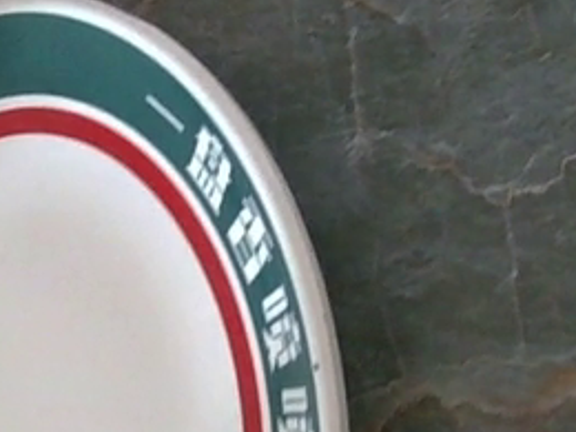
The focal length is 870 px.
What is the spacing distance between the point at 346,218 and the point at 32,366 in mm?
79

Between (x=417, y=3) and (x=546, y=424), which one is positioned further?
(x=417, y=3)

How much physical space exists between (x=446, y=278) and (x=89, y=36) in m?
0.079

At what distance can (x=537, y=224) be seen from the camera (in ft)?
0.421

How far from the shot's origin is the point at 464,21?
13.9cm

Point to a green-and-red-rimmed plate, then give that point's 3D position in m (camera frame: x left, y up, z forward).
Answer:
(43, 377), at (0.052, -0.034, 0.178)

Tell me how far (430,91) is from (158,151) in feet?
0.159

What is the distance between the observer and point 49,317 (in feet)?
0.584

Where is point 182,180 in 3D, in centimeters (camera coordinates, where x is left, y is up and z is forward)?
(1.9, 0.6, 15.3)

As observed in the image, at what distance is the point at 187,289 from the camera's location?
6.05 inches

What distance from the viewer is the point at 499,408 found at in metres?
0.127

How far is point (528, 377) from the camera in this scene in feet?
0.413

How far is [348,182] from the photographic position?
14.7cm

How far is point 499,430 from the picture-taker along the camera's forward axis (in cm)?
12.7

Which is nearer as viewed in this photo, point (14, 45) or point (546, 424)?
point (546, 424)

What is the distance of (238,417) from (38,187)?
0.071 m

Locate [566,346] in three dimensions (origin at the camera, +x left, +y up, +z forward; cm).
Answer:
(-3.8, -1.8, 12.4)
